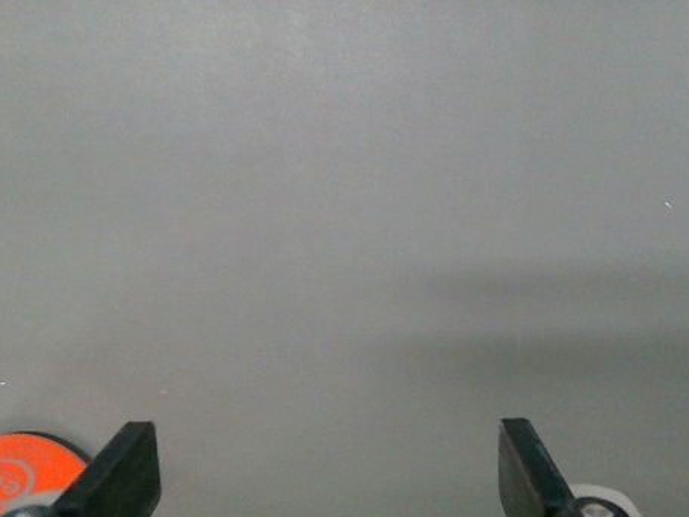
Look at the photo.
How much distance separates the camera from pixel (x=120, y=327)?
about 63.9 centimetres
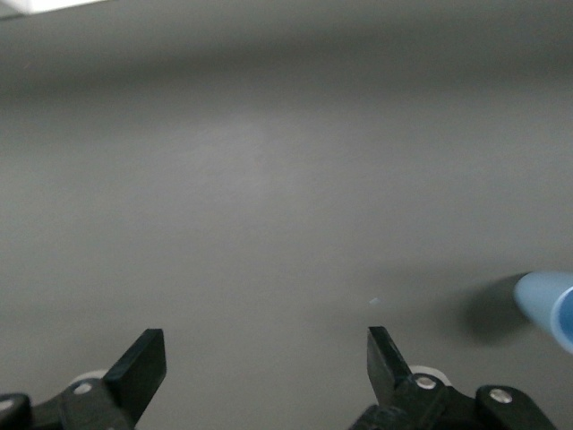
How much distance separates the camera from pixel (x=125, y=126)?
about 51.5 centimetres
